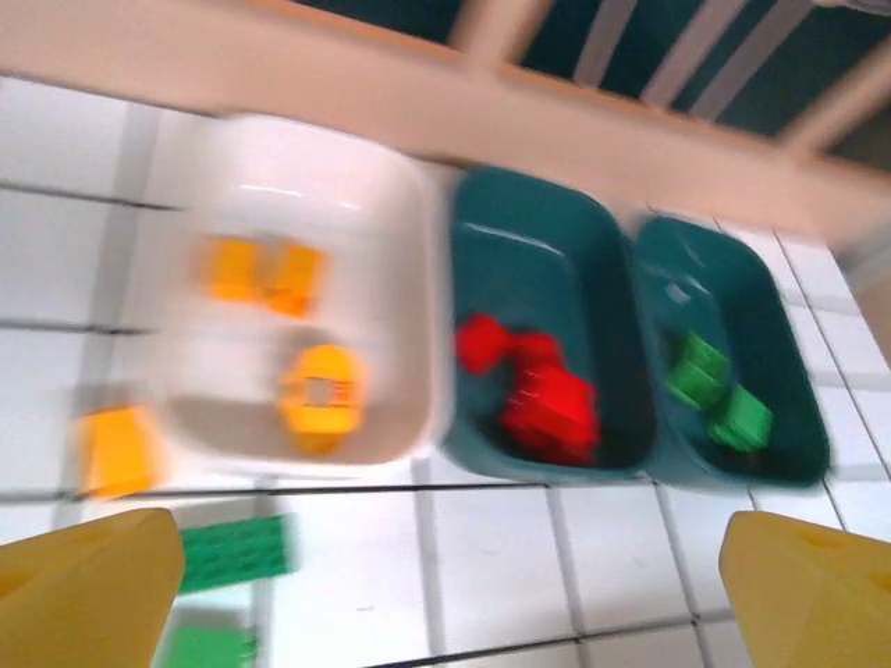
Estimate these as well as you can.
* **Tool tip up/down in camera frame to the green brick seen at (245, 550):** down
* **sideways alignment to the orange lego seen at (121, 458):** left 166 mm
* **TCP to the white container seen at (338, 194) along tool axis:** 361 mm
* **the white container seen at (338, 194) left/right of gripper:** left
